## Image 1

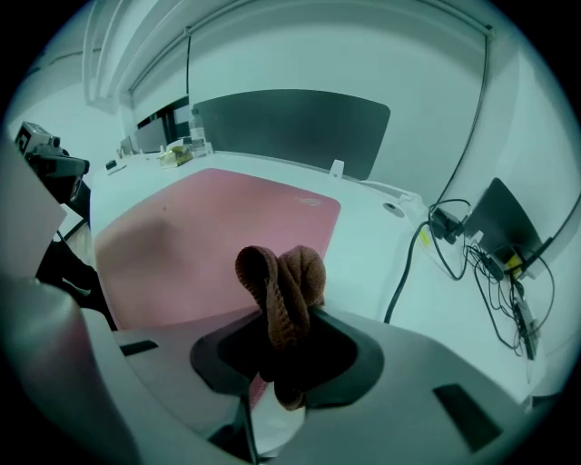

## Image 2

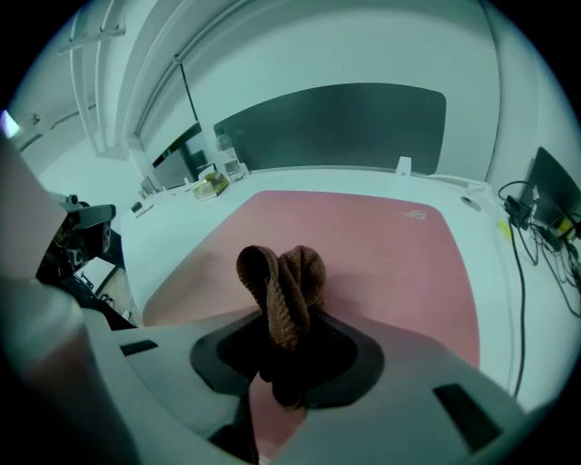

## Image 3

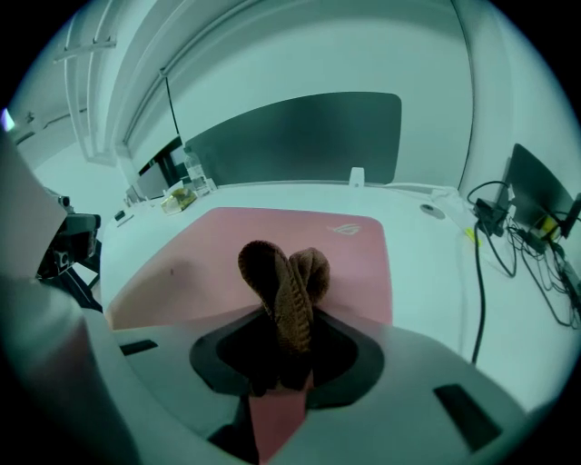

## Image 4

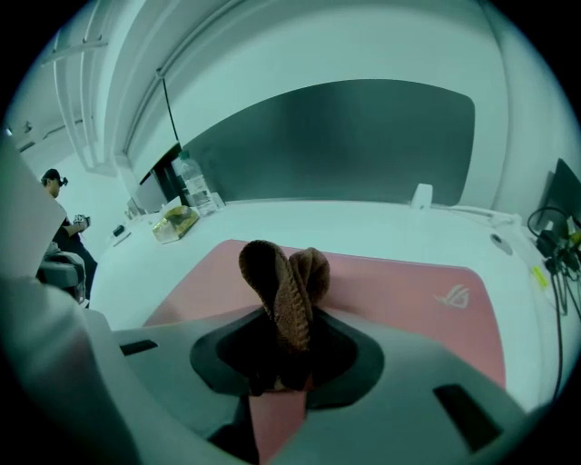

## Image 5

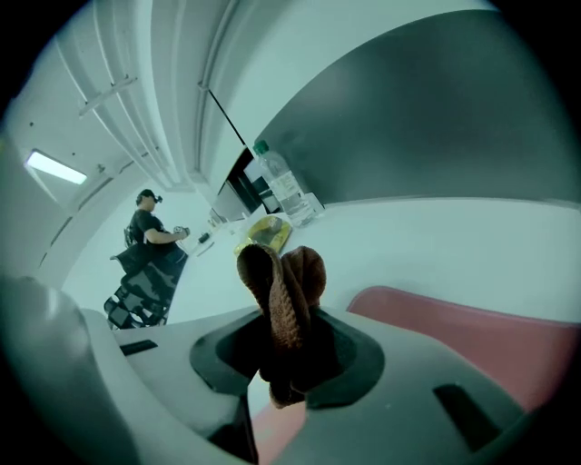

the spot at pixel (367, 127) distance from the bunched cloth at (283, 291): 25 cm.
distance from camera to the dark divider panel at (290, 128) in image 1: 39 cm.
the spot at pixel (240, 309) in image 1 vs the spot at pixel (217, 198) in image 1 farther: The spot at pixel (217, 198) in image 1.
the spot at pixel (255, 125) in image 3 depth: 35 cm.
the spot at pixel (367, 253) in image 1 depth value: 20 cm.
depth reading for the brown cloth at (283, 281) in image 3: 8 cm.
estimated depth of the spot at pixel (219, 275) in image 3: 18 cm.
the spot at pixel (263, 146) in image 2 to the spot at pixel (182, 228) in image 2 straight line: 39 cm.
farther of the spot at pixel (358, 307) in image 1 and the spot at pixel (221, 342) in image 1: The spot at pixel (358, 307) in image 1.
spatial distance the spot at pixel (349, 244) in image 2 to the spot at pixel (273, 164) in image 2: 45 cm.
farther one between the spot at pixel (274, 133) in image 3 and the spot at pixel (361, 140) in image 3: The spot at pixel (274, 133) in image 3.
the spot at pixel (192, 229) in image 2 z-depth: 31 cm.
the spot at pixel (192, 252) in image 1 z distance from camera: 17 cm.
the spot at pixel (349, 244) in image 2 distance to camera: 19 cm.
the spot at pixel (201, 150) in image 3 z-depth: 46 cm.
